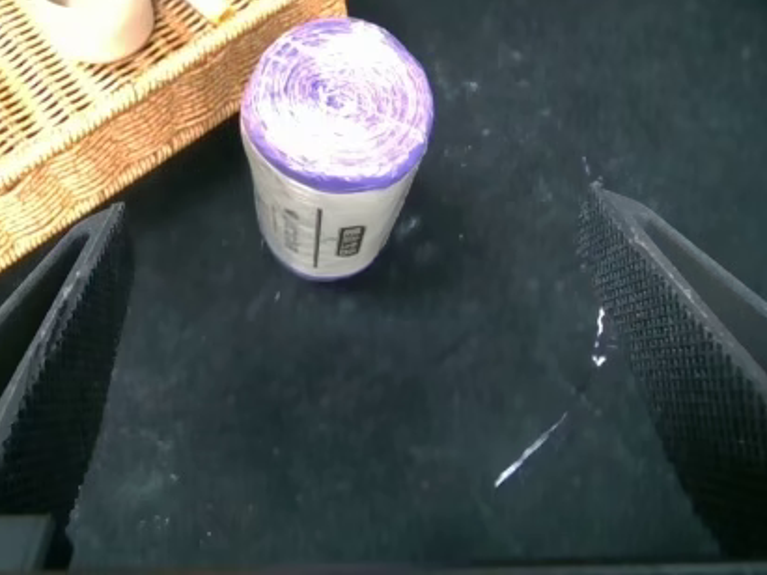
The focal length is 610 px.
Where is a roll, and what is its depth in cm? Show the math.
Pixel: (338, 107)
Edges: (241, 109), (412, 181)
Size in the image = sqrt((412 - 241)^2 + (181 - 109)^2) = 186 px
Actual size: about 6.1 cm
Distance = focal length * actual size / size in the image = 610 * 6.1 / 186 = 20.0 cm
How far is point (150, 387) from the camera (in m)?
0.274
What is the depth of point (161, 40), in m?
0.325
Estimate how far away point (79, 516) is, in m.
0.254
